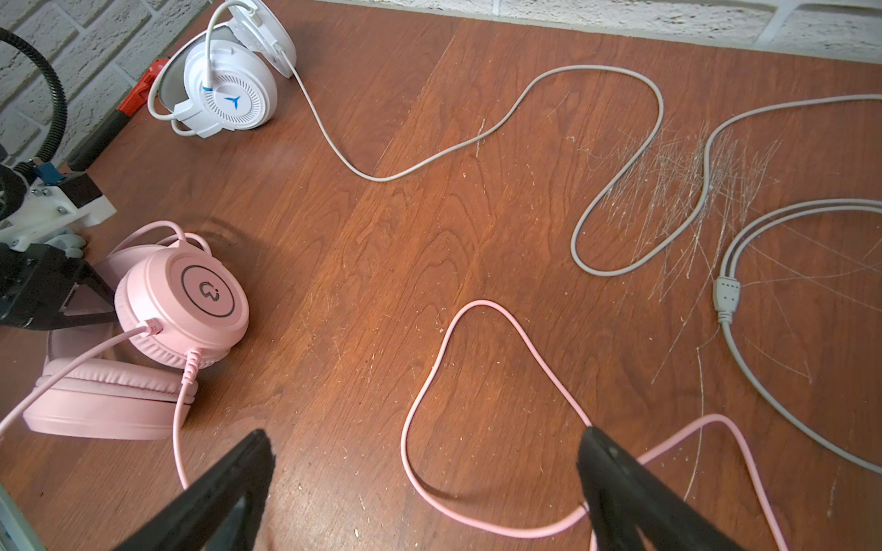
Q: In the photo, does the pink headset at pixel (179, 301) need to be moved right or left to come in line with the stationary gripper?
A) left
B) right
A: B
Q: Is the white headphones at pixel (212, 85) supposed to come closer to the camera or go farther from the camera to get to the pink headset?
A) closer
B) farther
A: A
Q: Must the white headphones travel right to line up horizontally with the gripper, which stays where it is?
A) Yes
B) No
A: A
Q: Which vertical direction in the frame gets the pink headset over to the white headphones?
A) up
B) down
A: A
